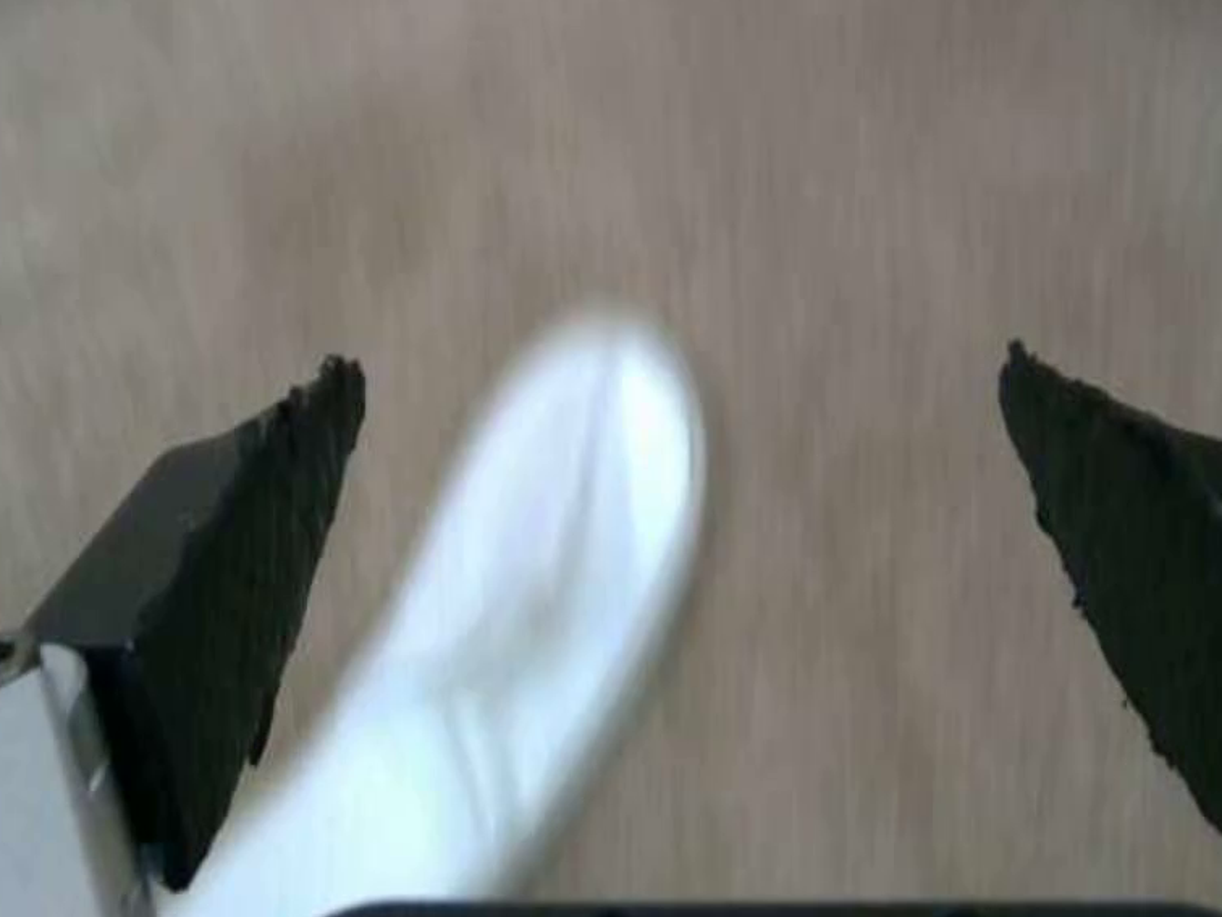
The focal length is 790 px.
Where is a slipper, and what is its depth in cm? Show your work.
Position in the image: (463, 731)
Edges: (380, 634), (589, 772)
Apparent size = √((589 − 380)² + (772 − 634)²) = 250 px
Physical size ≈ 9.2 cm
Distance from the camera = focal length × physical size ÷ apparent size = 790 × 9.2 ÷ 250 = 29.1 cm
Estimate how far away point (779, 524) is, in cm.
32.5
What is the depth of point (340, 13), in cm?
64.2
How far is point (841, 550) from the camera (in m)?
0.31
